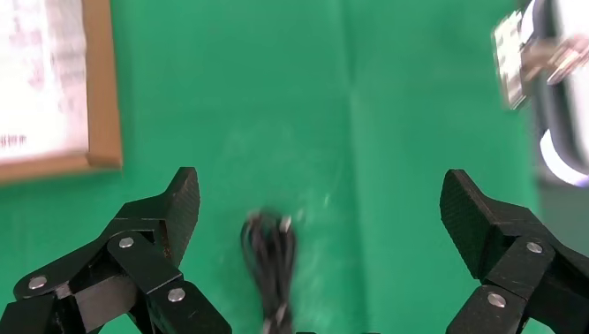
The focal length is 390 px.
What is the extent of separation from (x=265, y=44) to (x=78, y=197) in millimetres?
237

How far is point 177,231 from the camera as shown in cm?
13.1

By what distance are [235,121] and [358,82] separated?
122 mm

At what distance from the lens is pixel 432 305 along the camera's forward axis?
1.105ft

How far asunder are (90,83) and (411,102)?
293mm

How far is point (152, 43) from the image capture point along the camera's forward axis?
14.97 inches

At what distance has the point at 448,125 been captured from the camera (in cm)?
34.3

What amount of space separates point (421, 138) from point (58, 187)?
35.4 centimetres

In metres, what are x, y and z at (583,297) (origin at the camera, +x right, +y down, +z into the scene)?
(0.072, 0.032, 0.095)

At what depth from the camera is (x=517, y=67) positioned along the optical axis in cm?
33.6

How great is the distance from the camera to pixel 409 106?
348 millimetres

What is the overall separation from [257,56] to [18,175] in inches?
9.64

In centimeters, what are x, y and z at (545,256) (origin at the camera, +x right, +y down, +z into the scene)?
(6.5, 2.3, 9.9)

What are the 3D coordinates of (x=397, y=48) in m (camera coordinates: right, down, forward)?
(0.096, -0.111, 0.352)

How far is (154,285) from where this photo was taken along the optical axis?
0.090m

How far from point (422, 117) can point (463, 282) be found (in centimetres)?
15.0

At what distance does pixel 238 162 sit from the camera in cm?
36.3

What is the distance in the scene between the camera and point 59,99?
15.21 inches
